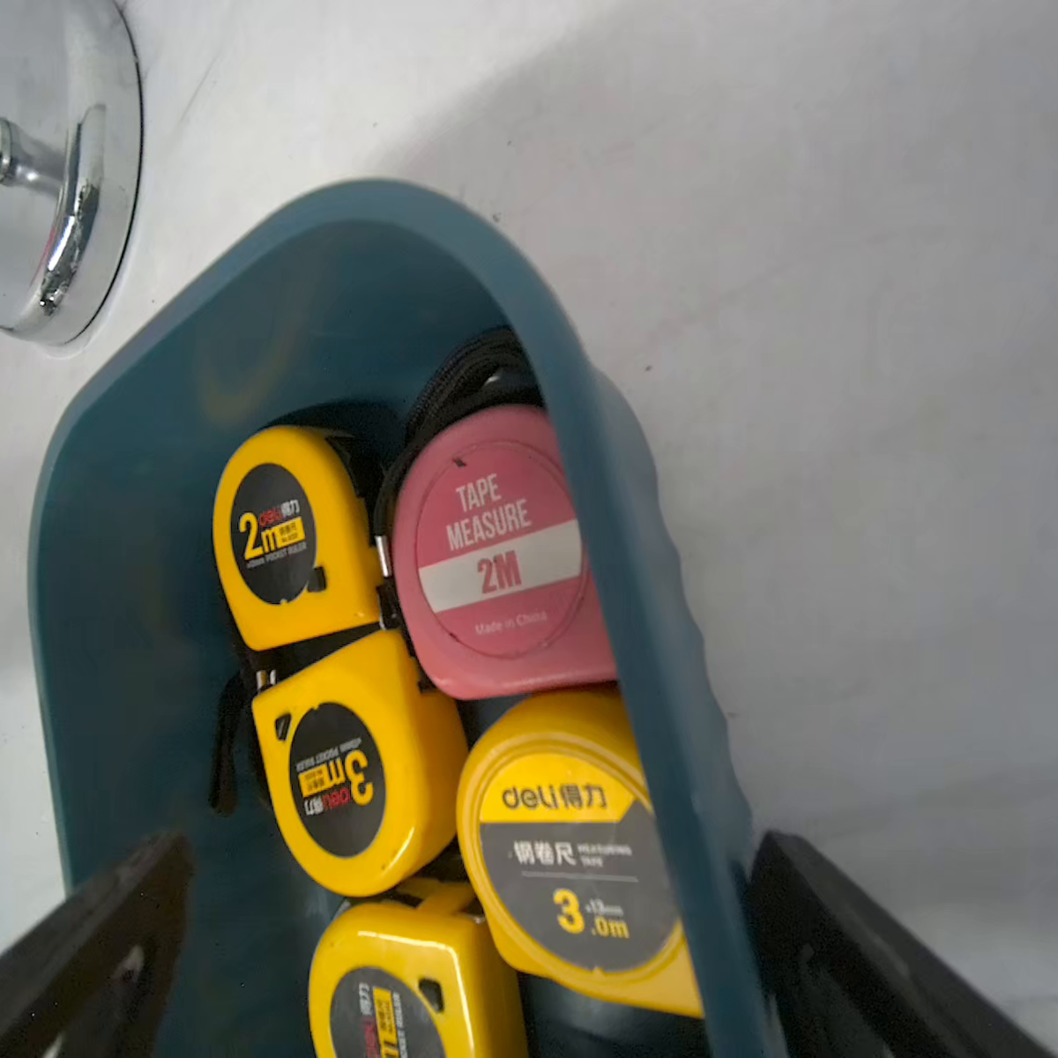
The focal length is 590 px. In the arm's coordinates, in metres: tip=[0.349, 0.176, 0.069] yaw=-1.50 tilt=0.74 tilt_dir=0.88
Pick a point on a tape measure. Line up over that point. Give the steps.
Tape measure: at (560, 846)
Going straight down, the gripper lands at: (535, 817)
Offset right in the picture ~ 0.006 m
Offset up in the picture ~ -0.003 m
Picture right, in the arm's axes = (cos(yaw), sin(yaw)) = (cos(-1.50), sin(-1.50)) = (0.071, -0.997)
Picture up, in the arm's axes = (-sin(yaw), cos(yaw)) = (0.997, 0.071)
Move = offset right * picture right + offset up * picture up = 0.006 * (0.071, -0.997) + (-0.003) * (0.997, 0.071) = (-0.003, -0.006) m
New position = tip + move = (0.349, 0.176) + (-0.003, -0.006) = (0.346, 0.170) m
Distance to move = sqrt((-0.003)**2 + (-0.006)**2) = 0.007 m
Already lined up (within 0.02 m)? 0.007 < 0.02, so yes
